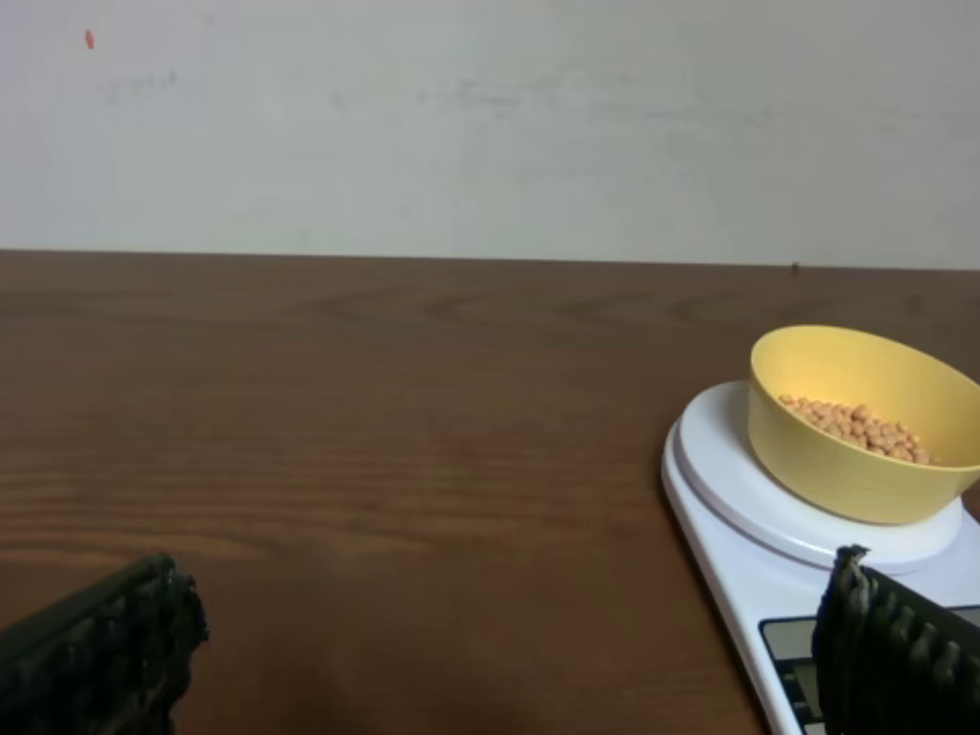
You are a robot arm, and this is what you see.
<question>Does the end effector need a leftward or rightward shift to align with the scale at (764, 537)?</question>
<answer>right</answer>
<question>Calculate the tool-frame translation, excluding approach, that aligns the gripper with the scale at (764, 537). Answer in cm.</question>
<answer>11.3 right, then 12.8 down</answer>
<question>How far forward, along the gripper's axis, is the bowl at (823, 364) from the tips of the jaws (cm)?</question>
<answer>25.8</answer>
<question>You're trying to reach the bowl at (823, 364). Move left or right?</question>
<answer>right</answer>
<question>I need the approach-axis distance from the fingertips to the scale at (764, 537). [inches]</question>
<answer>6.5</answer>
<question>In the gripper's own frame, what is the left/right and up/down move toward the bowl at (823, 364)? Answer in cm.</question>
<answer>17.0 right, then 8.6 down</answer>
